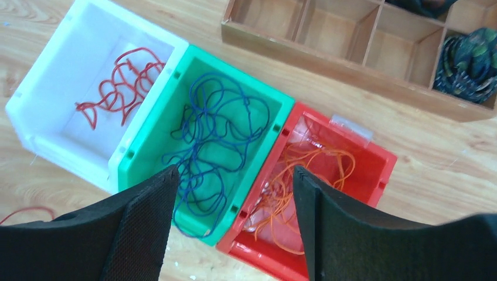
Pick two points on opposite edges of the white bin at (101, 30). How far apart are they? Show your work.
True size ≈ 12.0 cm
Opposite edges: (37, 59), (146, 116)
Apparent size = √((146 - 37)² + (116 - 59)²) = 123 px
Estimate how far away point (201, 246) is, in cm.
31.1
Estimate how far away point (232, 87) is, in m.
0.28
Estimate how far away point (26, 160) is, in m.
0.31
